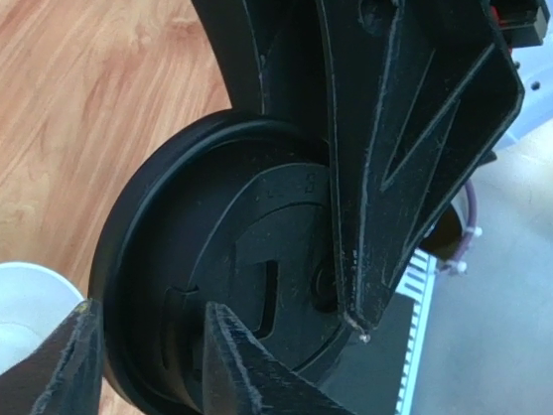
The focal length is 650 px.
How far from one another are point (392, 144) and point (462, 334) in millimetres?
453

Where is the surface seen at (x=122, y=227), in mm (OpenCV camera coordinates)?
(-35, 5, 144)

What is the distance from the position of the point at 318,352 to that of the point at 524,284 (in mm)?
499

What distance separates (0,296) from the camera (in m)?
0.374

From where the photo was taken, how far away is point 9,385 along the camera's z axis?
0.088 m

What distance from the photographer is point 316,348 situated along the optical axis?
18.1 cm

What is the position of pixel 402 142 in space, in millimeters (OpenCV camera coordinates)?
(29, -15, 164)

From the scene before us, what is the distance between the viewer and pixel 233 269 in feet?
0.496

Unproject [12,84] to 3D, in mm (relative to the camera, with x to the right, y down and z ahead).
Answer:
(-213, -100, 498)

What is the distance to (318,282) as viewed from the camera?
0.564 ft

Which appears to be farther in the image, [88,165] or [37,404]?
[88,165]

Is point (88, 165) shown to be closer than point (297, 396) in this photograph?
No

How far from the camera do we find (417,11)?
156mm

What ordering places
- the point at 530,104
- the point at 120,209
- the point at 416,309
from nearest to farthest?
1. the point at 120,209
2. the point at 530,104
3. the point at 416,309

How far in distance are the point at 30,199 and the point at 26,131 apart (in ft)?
0.194

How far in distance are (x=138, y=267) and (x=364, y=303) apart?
6.2 cm

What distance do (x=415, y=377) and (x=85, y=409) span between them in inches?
18.75

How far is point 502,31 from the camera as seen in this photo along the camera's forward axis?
0.580ft

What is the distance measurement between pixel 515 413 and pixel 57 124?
446 millimetres

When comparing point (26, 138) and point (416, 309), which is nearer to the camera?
point (26, 138)

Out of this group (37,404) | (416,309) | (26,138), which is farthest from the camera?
(416,309)

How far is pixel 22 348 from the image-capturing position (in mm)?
417

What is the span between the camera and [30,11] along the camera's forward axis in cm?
53.3
